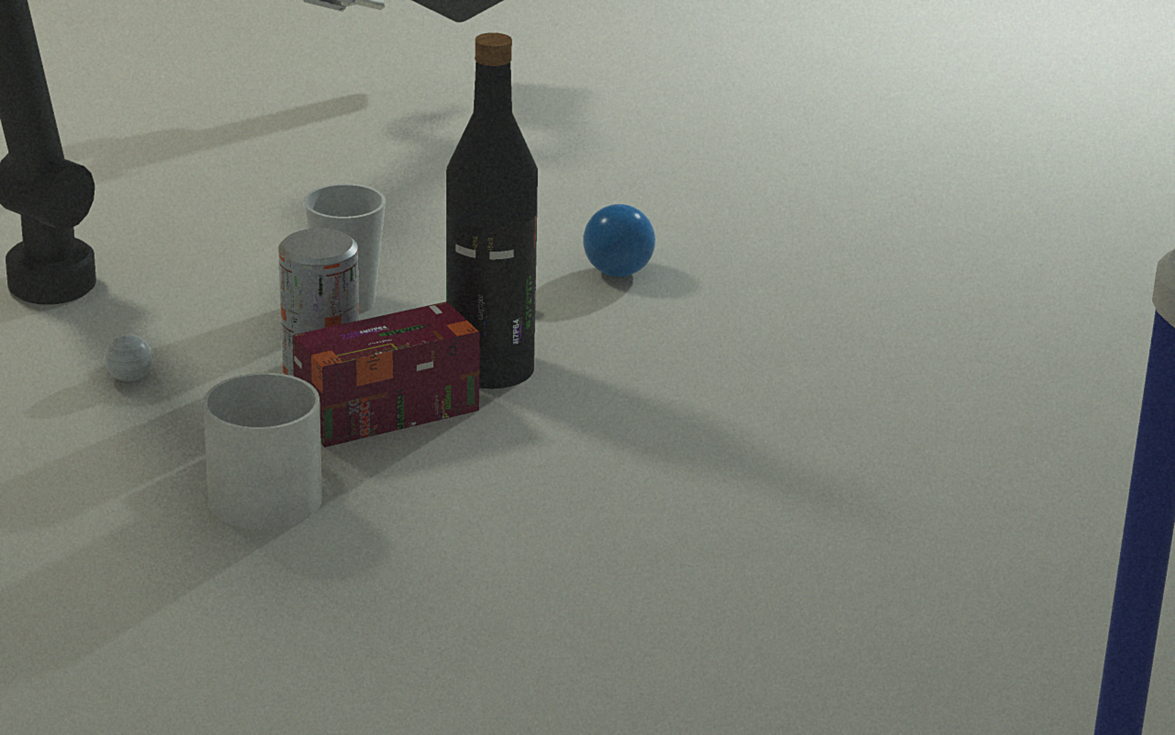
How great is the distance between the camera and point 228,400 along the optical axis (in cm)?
206.2

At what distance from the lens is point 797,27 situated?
9.846ft

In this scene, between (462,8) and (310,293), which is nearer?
(310,293)

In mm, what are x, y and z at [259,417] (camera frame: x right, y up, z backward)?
(-259, -39, -2084)

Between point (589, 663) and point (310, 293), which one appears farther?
point (310, 293)

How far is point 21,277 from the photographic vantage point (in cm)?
234.2

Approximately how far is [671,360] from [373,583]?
0.43 meters

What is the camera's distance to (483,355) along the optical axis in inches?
87.56

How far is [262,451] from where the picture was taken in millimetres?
2000

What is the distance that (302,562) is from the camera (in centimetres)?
199.4

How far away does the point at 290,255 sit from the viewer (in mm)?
2180

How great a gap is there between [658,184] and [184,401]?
613mm

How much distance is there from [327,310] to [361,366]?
0.289ft

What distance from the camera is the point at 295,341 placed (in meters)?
2.15

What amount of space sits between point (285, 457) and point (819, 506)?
42.2 centimetres

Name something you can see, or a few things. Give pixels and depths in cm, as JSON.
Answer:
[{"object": "mug", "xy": [262, 450], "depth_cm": 200.0}, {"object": "bottle", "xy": [494, 223], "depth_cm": 216.5}]

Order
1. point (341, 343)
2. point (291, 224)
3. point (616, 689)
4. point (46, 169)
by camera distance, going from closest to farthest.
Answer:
point (616, 689) → point (341, 343) → point (46, 169) → point (291, 224)

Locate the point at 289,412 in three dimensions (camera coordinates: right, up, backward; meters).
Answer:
(-0.234, -0.036, -2.078)
